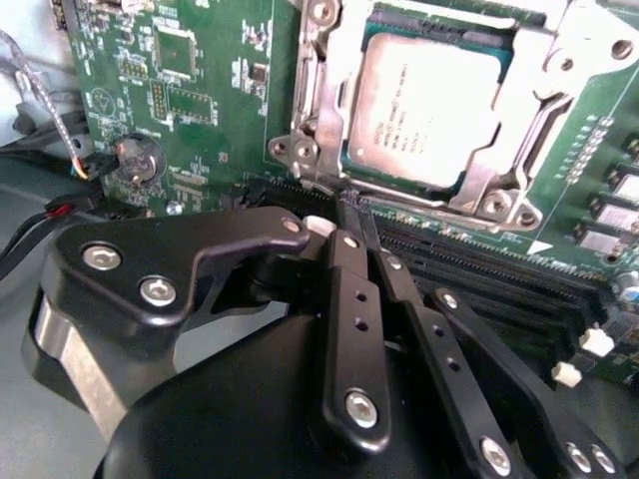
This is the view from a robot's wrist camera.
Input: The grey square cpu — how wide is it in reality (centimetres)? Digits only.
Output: 4.4
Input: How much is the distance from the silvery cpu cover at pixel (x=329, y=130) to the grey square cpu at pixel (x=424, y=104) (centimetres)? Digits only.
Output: 3.3
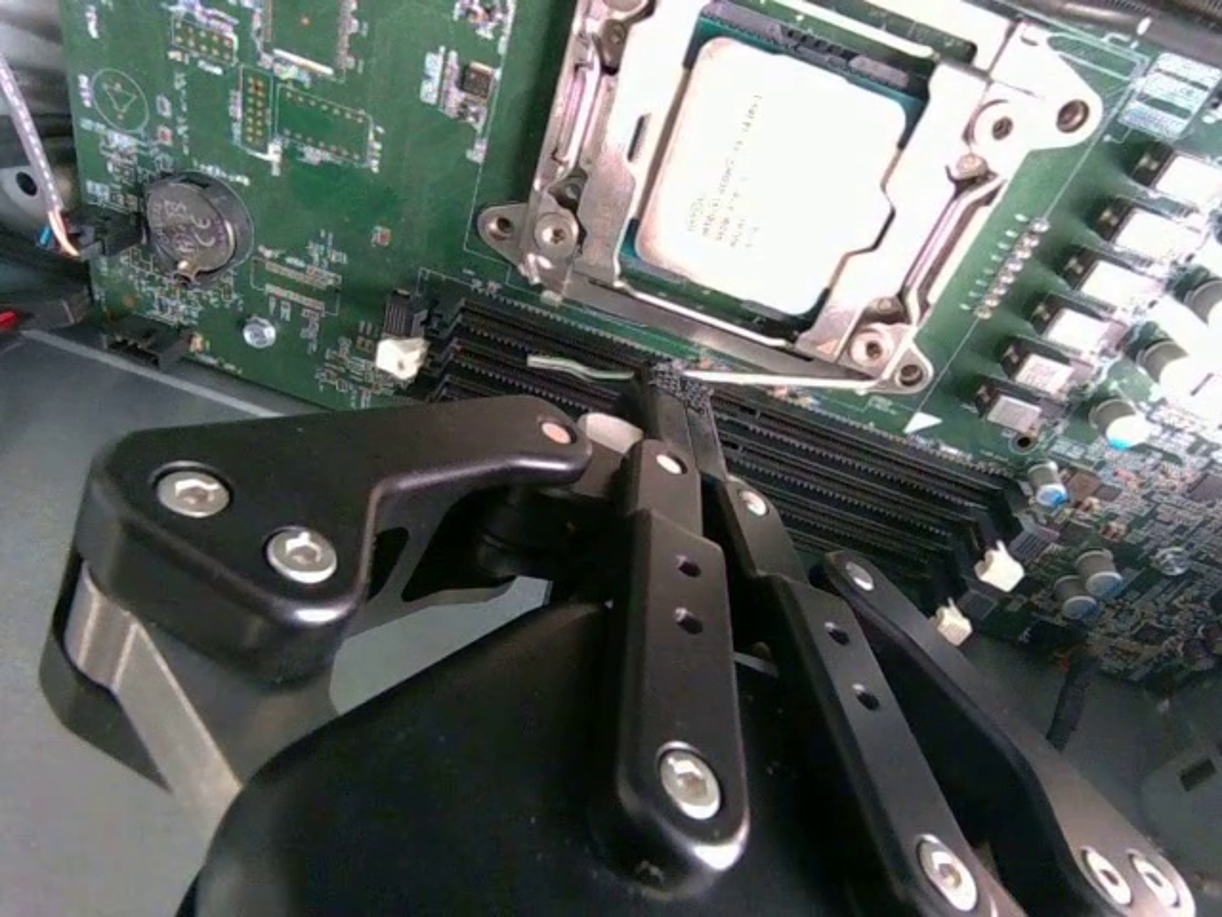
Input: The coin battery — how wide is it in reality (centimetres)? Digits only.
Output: 2.3
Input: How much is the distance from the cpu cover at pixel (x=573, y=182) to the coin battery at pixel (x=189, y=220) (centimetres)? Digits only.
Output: 8.7
